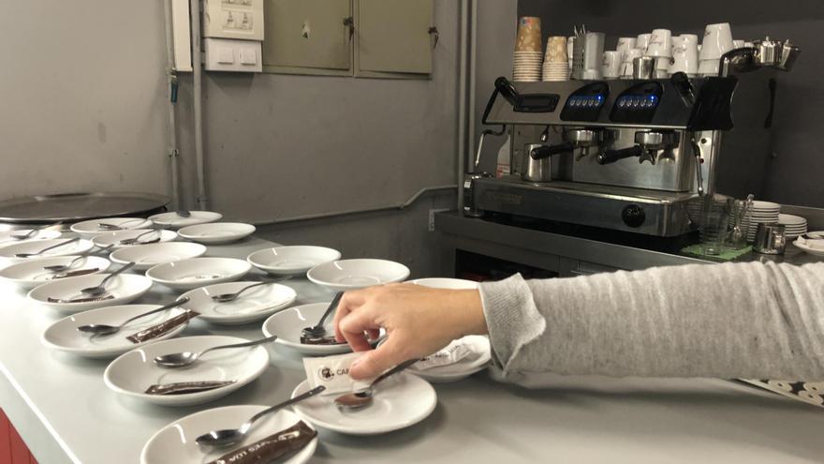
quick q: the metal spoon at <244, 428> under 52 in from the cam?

Yep

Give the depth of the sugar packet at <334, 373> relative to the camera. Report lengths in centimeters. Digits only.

76.4

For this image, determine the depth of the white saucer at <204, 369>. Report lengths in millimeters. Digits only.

824

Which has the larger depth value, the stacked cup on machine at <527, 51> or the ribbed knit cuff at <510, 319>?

stacked cup on machine

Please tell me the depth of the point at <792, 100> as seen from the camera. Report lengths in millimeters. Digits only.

1962

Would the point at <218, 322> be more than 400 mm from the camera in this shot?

Yep

